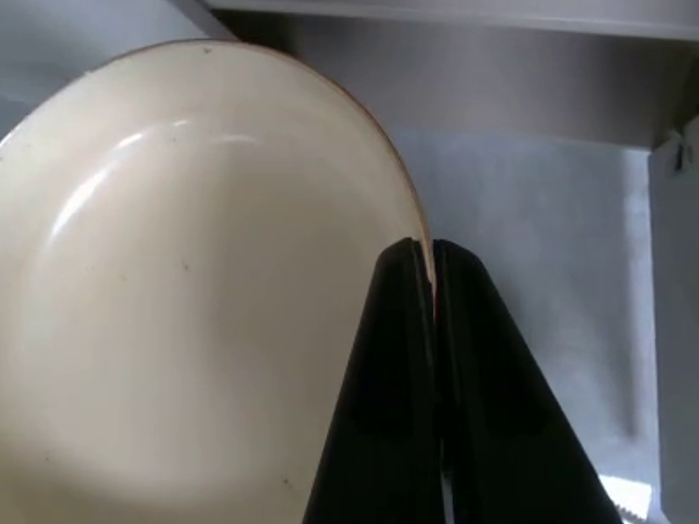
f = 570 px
Tell me the distance between the camera and point 290,495. It's about 0.154 metres away.
Tell me the distance between the camera and point 612,437. It's about 0.702 metres away.
Tell me the distance between the camera and point 285,110. It's about 0.164 metres away.
Tell me the distance between the camera and point 233,88. It's about 0.168 metres away.
Tell me the distance between the camera and point 221,325. It's about 0.172 metres away.
Tell me the distance between the camera and point 551,119. It's about 0.624 metres away.
